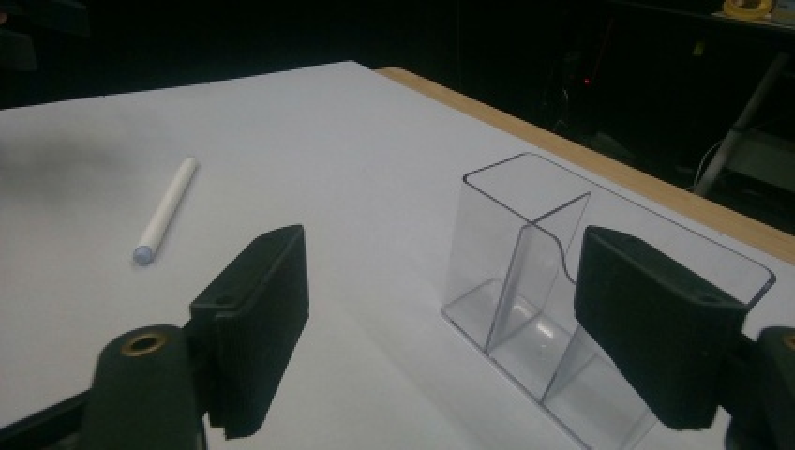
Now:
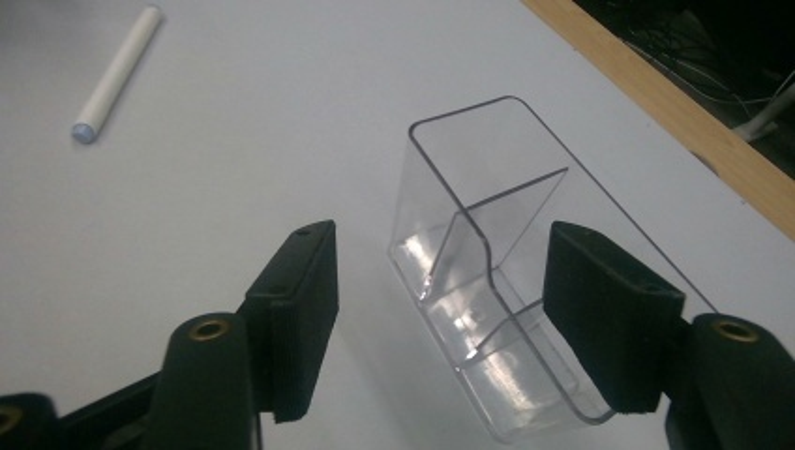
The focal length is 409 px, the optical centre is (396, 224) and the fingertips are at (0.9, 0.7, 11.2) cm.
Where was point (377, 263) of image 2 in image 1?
[435, 324]
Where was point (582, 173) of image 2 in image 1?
[604, 192]
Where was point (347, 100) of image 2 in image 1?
[371, 205]
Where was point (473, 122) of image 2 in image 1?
[506, 173]
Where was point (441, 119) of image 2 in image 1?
[484, 170]
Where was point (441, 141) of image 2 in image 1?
[490, 184]
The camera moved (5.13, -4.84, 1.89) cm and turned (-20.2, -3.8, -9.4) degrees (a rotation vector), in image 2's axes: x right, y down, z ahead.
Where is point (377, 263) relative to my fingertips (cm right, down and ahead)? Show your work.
Match in image 1: (435, 324)
Lens distortion: small
With the camera's turn undone = (435, 324) rotated by (20.2, 3.8, 9.4) degrees = (457, 186)
Parallax in x = 457 − 377 = 80 px
Pixels from centre = 457 − 396 = 61 px
Depth = (focal length × move right − pixels from centre × move ahead) ÷ parallax = (409 × 5.13 − 61 × 1.89) ÷ 80 = (2098.17 − 115.29) ÷ 80 = 1982.88 ÷ 80 = 24.8 cm
Right of the camera = (x − centre x) × depth ÷ focal length = (377 − 396) × 24.8 ÷ 409 = -1.2 cm
Down from the camera = (y − centre y) × depth ÷ focal length = (263 − 224) × 24.8 ÷ 409 = 2.4 cm
Offset = (right, down, depth) − fingertips = (-1.2, 2.4, 24.8) − (0.9, 0.7, 11.2) = (-2.1, 1.7, 13.6) cm
Is that point where the fingertips would close? no
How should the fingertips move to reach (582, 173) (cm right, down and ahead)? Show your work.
Match in image 1: (604, 192)
Lens distortion: small
With the camera's turn undone = (604, 192) rotated by (20.2, 3.8, 9.4) degrees = (674, 76)
Parallax in y = 76 − 173 = -97 px
Pixels from centre = 76 − 224 = -148 px
Depth = (focal length × move down − pixels from centre × move ahead) ÷ parallax = (409 × (-4.84) − (-148) × 1.89) ÷ (-97) = (-1979.56 − (-279.72)) ÷ (-97) = -1699.84 ÷ (-97) = 17.5 cm
Right of the camera = (x − centre x) × depth ÷ focal length = (582 − 396) × 17.5 ÷ 409 = 8.0 cm
Down from the camera = (y − centre y) × depth ÷ focal length = (173 − 224) × 17.5 ÷ 409 = -2.2 cm
Offset = (right, down, depth) − fingertips = (8.0, -2.2, 17.5) − (0.9, 0.7, 11.2) = (7.1, -2.9, 6.3) cm
Is that point where the fingertips would close? no
